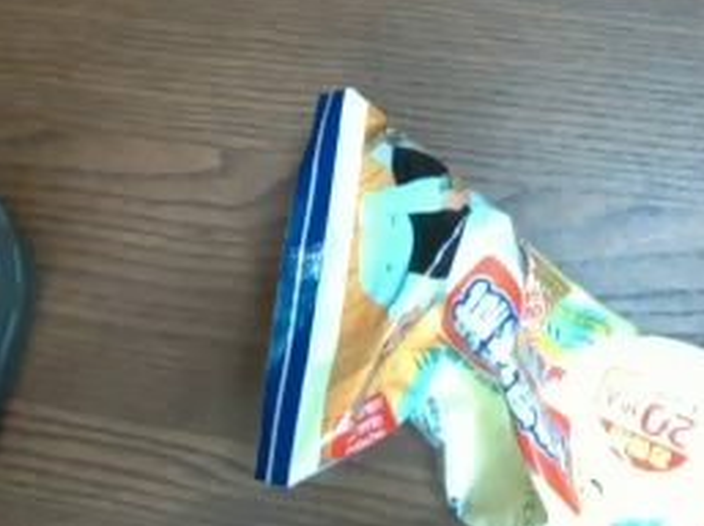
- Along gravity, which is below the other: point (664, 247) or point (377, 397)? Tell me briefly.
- It's point (664, 247).
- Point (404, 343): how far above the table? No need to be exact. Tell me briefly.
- It's 0.08 m up.
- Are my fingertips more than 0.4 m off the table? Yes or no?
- No.
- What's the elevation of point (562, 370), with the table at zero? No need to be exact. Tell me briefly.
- Its height is 0.04 m.
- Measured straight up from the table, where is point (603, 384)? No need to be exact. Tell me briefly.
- Its height is 0.04 m.
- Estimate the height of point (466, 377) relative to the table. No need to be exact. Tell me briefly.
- Its height is 0.07 m.
